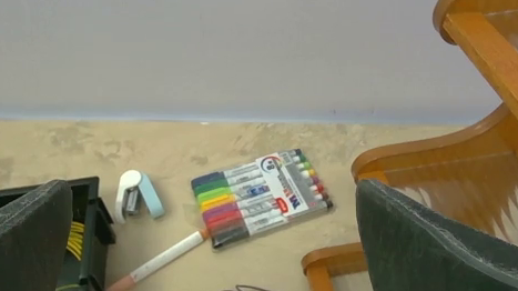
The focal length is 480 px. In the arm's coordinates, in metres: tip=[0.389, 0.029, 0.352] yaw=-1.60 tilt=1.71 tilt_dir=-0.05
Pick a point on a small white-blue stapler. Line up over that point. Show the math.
Small white-blue stapler: pixel (136, 194)
Going straight down, the gripper lands: below the picture
Error right in the picture ≈ -0.140 m
Error up in the picture ≈ 0.270 m
Picture right, in the arm's axes = (cos(yaw), sin(yaw)) = (cos(-1.60), sin(-1.60)) = (-0.029, -1.000)
Picture up, in the arm's axes = (-sin(yaw), cos(yaw)) = (1.000, -0.029)
Move = error right × picture right + error up × picture up = -0.140 × (-0.029, -1.000) + 0.270 × (1.000, -0.029) = (0.274, 0.132) m
Target = tip + move = (0.389, 0.029) + (0.274, 0.132) = (0.663, 0.161) m
Distance to move = √(0.274² + 0.132²) = 0.304 m
Lined up to begin with (within 0.02 m)? 0.304 ≥ 0.02, so no
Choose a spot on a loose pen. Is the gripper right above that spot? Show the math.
Loose pen: pixel (154, 264)
Going straight down, the gripper lands: below the picture
Error right in the picture ≈ -0.114 m
Error up in the picture ≈ 0.184 m
Picture right, in the arm's axes = (cos(yaw), sin(yaw)) = (cos(-1.60), sin(-1.60)) = (-0.029, -1.000)
Picture up, in the arm's axes = (-sin(yaw), cos(yaw)) = (1.000, -0.029)
Move = error right × picture right + error up × picture up = -0.114 × (-0.029, -1.000) + 0.184 × (1.000, -0.029) = (0.187, 0.109) m
Target = tip + move = (0.389, 0.029) + (0.187, 0.109) = (0.576, 0.138) m
Distance to move = √(0.187² + 0.109²) = 0.216 m
Lined up (within 0.02 m)? 0.216 ≥ 0.02, so no
